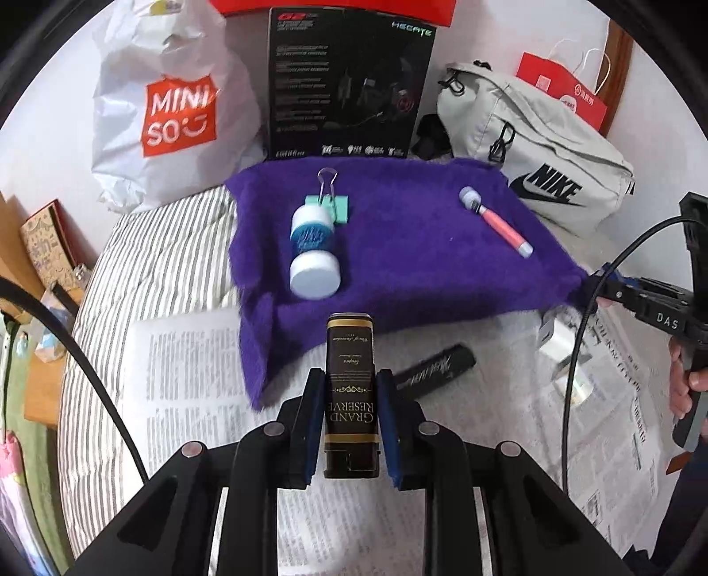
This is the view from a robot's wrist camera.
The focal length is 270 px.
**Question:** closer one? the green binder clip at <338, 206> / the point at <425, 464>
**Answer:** the point at <425, 464>

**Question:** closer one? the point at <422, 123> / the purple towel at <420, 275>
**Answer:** the purple towel at <420, 275>

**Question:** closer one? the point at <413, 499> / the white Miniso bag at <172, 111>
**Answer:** the point at <413, 499>

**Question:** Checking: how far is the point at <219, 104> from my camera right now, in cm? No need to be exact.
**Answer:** 19 cm

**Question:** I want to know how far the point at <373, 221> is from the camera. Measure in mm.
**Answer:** 267 mm

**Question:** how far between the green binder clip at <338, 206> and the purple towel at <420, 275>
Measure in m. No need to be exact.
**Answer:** 0.10 m

